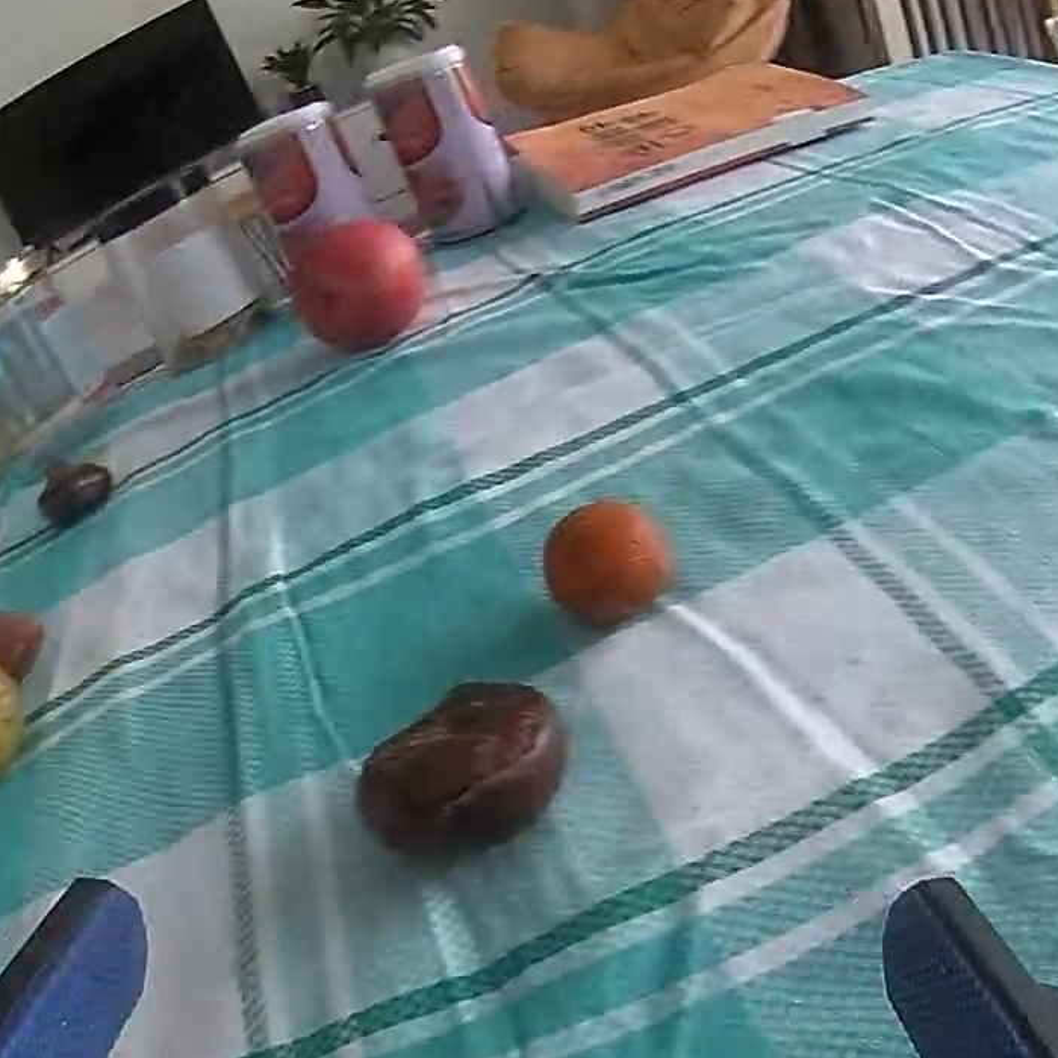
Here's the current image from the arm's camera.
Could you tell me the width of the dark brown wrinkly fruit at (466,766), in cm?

4.7 cm

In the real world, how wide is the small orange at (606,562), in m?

0.033 m

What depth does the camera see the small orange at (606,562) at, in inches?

9.0 in

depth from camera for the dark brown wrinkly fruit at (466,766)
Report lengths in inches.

7.3 in

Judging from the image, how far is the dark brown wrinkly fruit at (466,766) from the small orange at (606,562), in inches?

2.8 in

